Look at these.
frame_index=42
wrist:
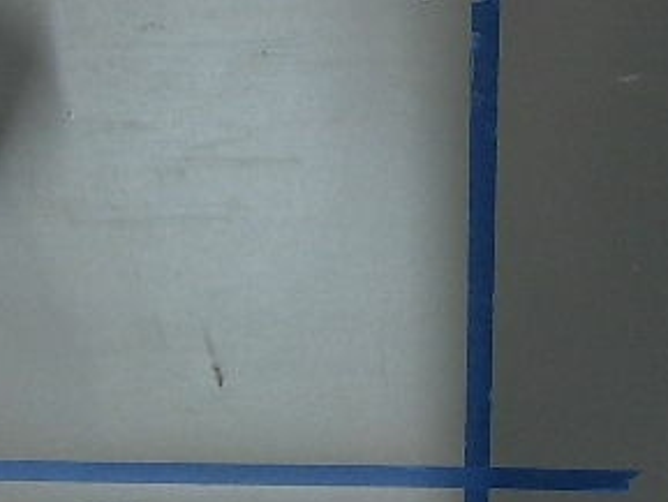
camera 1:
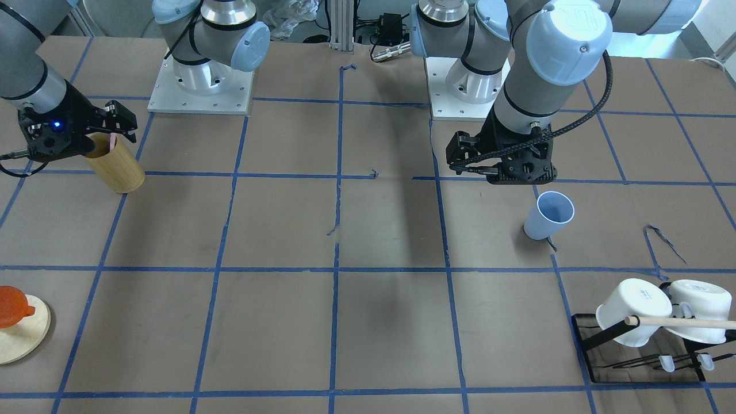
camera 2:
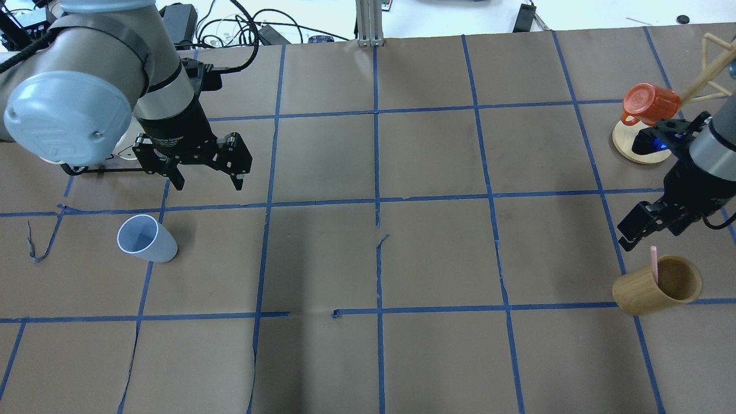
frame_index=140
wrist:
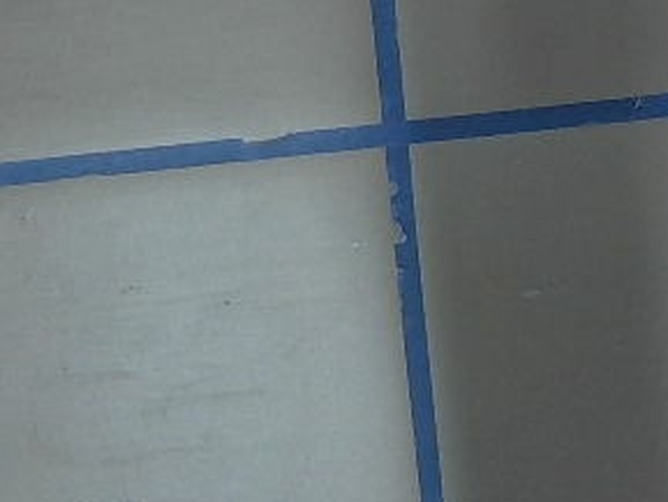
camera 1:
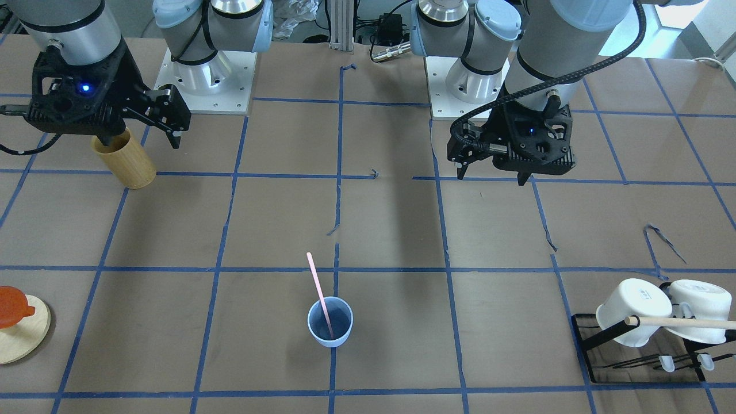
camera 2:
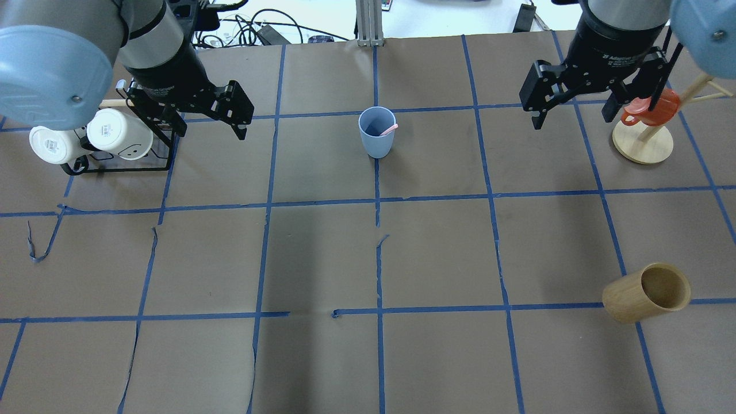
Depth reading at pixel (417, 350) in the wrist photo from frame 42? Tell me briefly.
Depth: 41.8 centimetres.
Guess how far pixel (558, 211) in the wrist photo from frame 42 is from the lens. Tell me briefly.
Looks like 39.1 centimetres.
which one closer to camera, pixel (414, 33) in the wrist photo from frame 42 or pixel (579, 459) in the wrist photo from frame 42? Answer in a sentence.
It's pixel (414, 33) in the wrist photo from frame 42.
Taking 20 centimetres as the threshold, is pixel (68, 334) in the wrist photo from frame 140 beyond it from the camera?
Yep
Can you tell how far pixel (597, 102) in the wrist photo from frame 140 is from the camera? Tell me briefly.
About 43.5 centimetres.
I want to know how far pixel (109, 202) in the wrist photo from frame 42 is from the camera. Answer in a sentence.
Pixel (109, 202) in the wrist photo from frame 42 sits about 40.5 centimetres away.
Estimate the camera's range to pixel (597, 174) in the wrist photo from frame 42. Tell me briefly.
38.4 centimetres.
